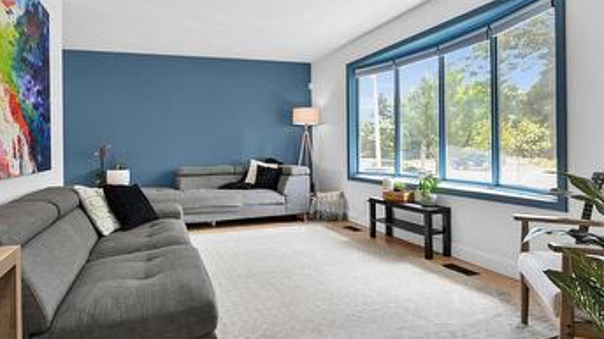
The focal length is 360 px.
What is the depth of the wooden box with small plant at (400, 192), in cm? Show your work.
Edges: (382, 191), (414, 193)
Physical size ≈ 34.6 cm
Size in pixels = √((414 − 382)² + (193 − 191)²) = 32 px
Depth = focal length × physical size ÷ size in pixels = 360 × 34.6 ÷ 32 = 389.2 cm
